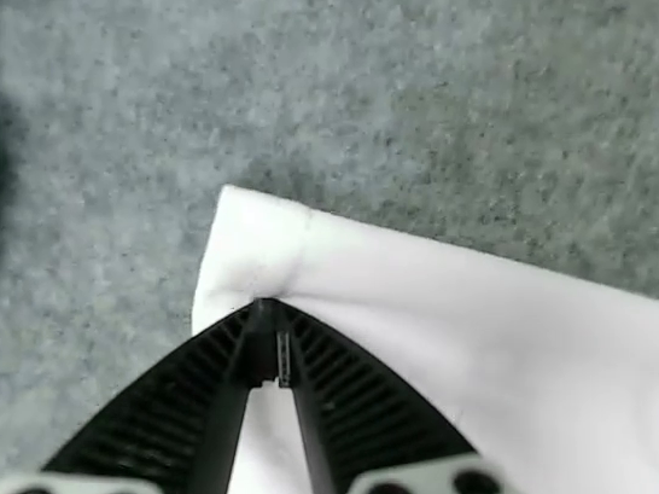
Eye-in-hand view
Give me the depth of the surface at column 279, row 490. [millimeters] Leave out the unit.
135

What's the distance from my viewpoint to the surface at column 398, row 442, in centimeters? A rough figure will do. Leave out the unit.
9

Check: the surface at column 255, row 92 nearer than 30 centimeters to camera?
Yep.

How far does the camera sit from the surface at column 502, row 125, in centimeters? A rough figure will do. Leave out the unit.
11

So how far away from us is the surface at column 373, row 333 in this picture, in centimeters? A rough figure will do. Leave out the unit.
13

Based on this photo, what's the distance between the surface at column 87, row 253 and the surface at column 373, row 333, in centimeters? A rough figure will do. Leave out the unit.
7

